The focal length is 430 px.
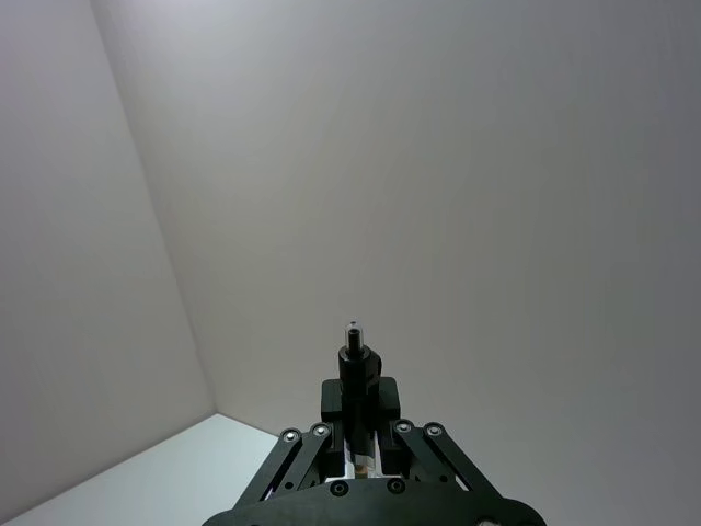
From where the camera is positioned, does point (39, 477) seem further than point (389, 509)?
Yes

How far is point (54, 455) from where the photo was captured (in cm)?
74.7

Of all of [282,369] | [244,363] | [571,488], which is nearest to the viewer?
[571,488]

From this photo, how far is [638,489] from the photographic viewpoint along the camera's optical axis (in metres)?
0.333

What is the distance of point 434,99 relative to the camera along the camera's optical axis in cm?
37.5

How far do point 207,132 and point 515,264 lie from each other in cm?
50.6

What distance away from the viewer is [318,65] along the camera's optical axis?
461 mm

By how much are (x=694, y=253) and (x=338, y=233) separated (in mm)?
333

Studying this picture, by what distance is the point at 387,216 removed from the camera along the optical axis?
1.471 feet

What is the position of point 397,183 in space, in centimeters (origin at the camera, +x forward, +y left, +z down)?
(42.8, -4.9, -7.9)

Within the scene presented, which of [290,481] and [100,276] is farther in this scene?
[100,276]

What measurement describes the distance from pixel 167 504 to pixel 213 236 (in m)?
0.422

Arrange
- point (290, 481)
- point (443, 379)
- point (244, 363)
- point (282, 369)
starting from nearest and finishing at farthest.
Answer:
point (290, 481) → point (443, 379) → point (282, 369) → point (244, 363)

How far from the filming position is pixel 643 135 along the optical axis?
27.2cm

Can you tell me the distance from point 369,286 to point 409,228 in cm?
9.6

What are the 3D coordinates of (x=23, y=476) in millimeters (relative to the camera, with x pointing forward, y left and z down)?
(721, 545, 358)

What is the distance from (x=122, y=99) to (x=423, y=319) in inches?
30.42

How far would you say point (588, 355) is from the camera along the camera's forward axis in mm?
334

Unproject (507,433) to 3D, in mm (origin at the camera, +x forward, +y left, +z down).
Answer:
(409, -153, 162)

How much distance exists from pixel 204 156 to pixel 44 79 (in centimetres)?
31.9

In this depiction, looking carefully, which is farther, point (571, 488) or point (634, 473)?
point (571, 488)

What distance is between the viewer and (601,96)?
0.929ft

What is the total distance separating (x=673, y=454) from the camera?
1.012 ft
